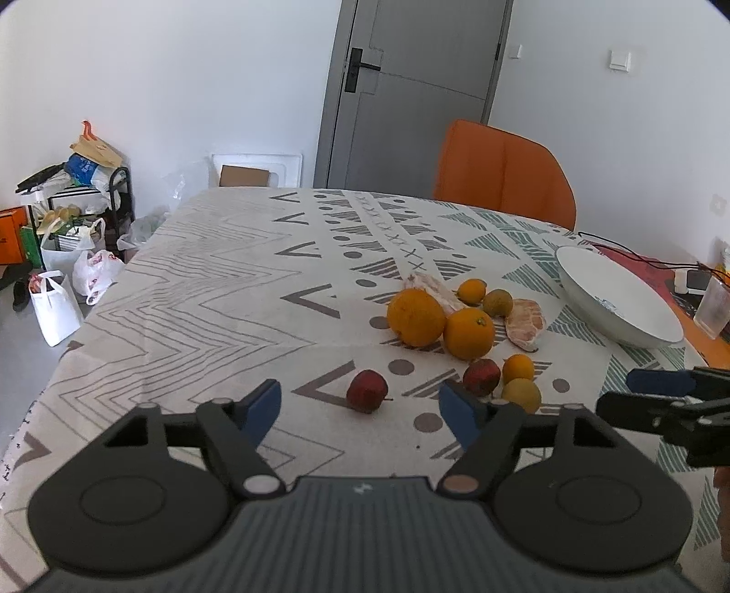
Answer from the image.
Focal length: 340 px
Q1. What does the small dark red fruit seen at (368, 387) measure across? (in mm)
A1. About 20 mm

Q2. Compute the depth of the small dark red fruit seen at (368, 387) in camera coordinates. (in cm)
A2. About 18.1 cm

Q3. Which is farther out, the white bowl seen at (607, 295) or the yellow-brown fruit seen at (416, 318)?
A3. The white bowl

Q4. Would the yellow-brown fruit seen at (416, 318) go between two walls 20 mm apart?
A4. No

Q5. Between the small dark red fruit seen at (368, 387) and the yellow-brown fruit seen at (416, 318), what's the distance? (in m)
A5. About 0.067 m

